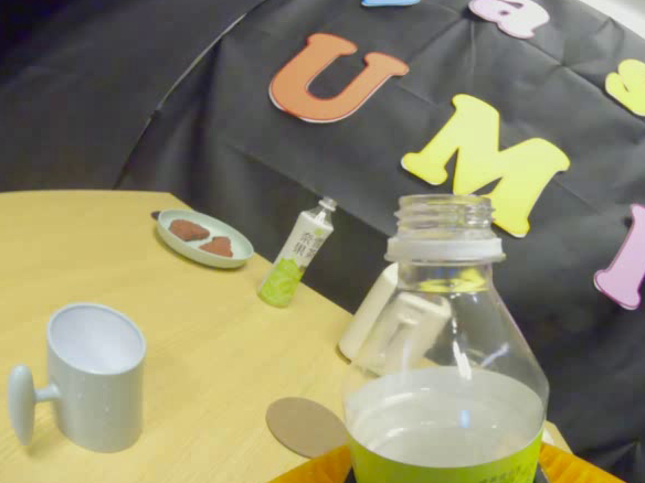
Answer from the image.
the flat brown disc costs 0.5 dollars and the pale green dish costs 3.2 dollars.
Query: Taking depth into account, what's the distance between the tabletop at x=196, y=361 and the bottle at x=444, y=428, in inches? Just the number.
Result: 14.4
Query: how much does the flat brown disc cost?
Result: the flat brown disc costs 0.5 dollars.
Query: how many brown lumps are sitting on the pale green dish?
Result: there are two brown lumps on it.
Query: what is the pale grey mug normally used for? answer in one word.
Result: drinking
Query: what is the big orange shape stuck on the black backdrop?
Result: it's a cutout of the letter u.
